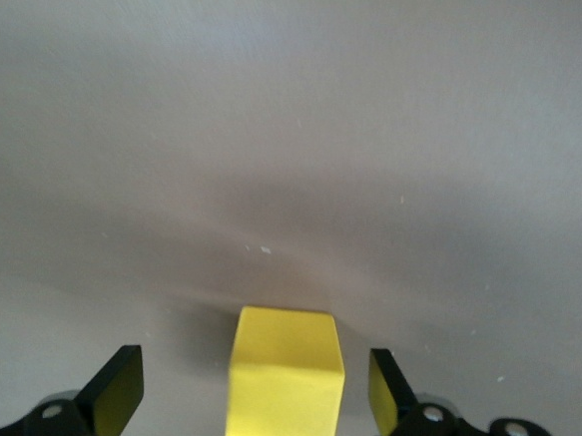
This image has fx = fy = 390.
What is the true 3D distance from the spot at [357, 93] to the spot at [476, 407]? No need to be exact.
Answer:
191 mm
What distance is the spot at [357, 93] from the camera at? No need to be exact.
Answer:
174 mm
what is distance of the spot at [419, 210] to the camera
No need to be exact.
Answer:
189 mm
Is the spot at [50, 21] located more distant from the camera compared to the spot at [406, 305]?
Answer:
No
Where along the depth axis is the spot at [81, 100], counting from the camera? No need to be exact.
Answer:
178 mm
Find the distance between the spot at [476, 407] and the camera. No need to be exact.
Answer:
225 mm
